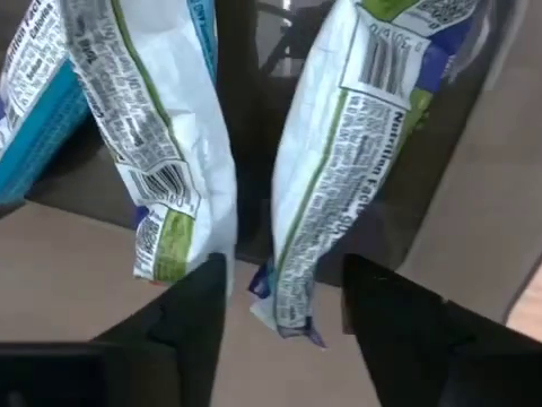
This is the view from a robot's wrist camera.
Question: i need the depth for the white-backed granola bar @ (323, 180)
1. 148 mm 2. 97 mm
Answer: 2

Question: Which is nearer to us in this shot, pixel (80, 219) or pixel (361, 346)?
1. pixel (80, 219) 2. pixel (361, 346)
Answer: 2

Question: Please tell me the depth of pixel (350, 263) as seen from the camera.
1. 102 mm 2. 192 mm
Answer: 1

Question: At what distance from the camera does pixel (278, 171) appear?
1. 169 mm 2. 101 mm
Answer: 2

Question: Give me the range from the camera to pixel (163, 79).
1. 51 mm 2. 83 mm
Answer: 2

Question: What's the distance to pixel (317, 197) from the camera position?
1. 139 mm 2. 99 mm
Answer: 2

